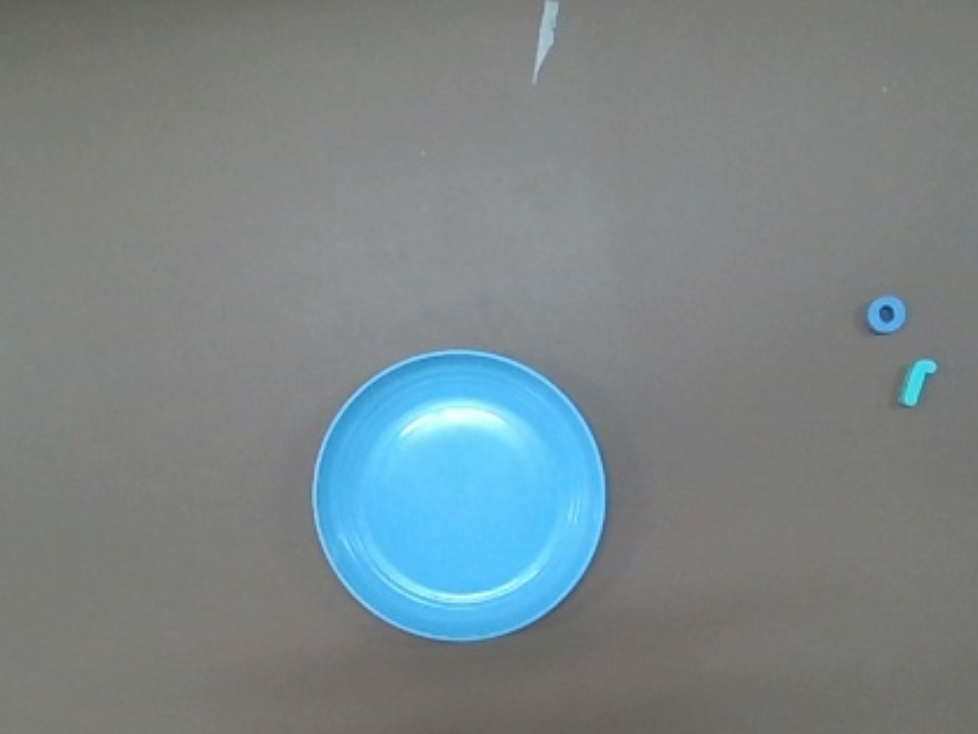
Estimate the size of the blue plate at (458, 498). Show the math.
Real span ≈ 19.8 cm
Edge pixels: (313, 495), (606, 495)
Apparent span = 606 - 313 = 293 px
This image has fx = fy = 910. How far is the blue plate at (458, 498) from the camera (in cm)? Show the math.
Depth = focal length * real span / apparent span = 910 * 19.8 / 293 = 61.5 cm
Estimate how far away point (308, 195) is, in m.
0.619
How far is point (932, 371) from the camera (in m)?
0.615
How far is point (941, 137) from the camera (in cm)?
60.1
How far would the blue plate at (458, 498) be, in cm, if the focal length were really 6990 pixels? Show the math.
Depth = focal length * real span / apparent span = 6990 * 19.8 / 293 = 472.4 cm
